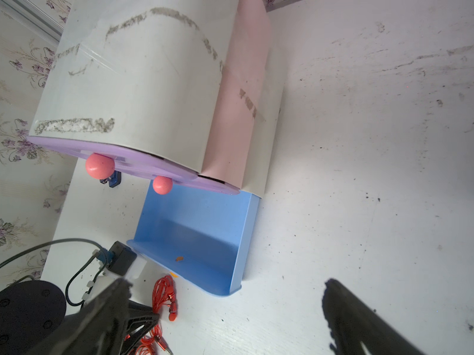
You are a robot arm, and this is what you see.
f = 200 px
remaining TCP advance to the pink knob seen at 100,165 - 0.10 m.
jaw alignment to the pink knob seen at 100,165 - 0.11 m left and 0.02 m up.
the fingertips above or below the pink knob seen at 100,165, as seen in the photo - Below.
